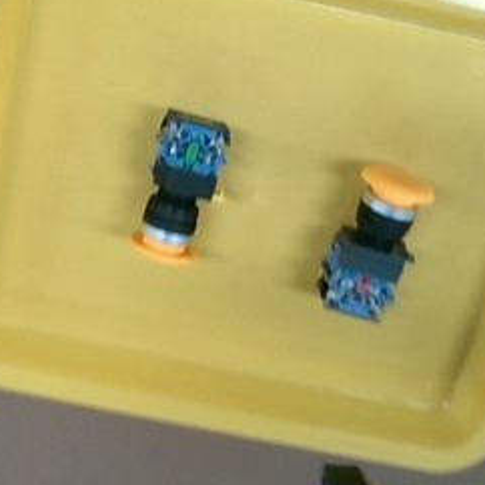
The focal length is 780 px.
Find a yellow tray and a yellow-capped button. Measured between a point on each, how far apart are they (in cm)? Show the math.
Yellow tray: at (113, 17), depth ≈ 40.1 cm
Yellow-capped button: at (393, 185), depth ≈ 39.9 cm
Offset in the image plane ≈ 16.9 cm
Depth offset = 40.1 - 39.9 = 0.2 cm
Straight-line distance = √(offset in the image plane² + depth offset²) = √(16.9² + 0.2²) = 16.9 cm
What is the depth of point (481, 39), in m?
0.397
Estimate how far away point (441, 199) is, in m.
0.425
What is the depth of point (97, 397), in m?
0.444
